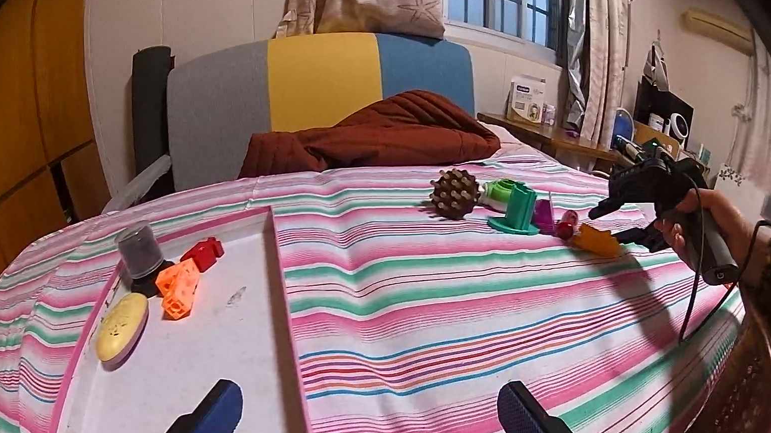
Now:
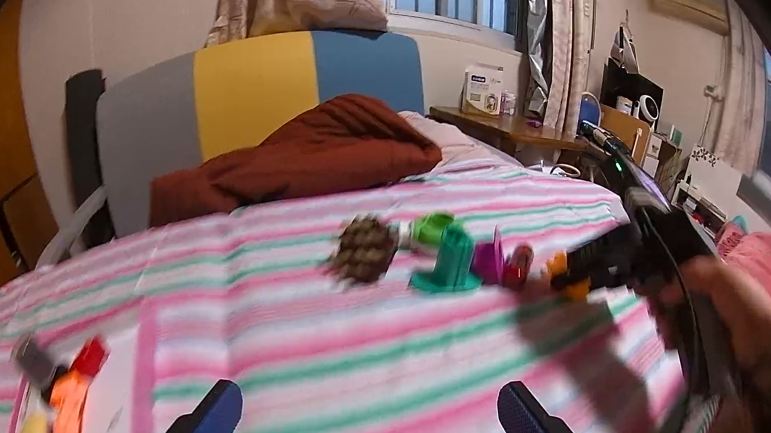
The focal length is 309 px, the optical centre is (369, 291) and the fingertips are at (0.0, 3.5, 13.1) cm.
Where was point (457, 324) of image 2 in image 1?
[526, 251]
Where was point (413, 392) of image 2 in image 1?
[502, 282]
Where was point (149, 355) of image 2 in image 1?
[276, 249]
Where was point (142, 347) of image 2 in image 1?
[268, 243]
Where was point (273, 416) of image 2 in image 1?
[403, 286]
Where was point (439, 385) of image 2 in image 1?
[521, 280]
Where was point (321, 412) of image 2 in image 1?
[440, 285]
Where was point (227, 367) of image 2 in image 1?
[349, 262]
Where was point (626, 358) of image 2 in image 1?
[654, 290]
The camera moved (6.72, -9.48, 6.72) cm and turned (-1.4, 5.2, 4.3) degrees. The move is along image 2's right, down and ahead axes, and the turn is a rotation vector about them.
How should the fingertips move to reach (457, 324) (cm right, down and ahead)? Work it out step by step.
Match in image 1: (526, 251)
Lens distortion: too large to triangulate
Depth ≈ 25.7 cm
Right of the camera ≈ 7.6 cm
Down from the camera ≈ 2.9 cm
Offset = (right, down, depth) - fingertips = (7.6, 2.9, 25.7) - (0.0, 3.5, 13.1) = (7.6, -0.6, 12.6) cm
Between the fingers? no
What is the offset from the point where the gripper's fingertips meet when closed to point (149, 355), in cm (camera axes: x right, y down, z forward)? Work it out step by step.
Match in image 1: (276, 249)
Lens distortion: too large to triangulate
Depth ≈ 21.2 cm
Right of the camera ≈ -18.9 cm
Down from the camera ≈ 5.5 cm
Offset = (right, down, depth) - fingertips = (-18.9, 5.5, 21.2) - (0.0, 3.5, 13.1) = (-18.9, 2.0, 8.1) cm
Between the fingers? no
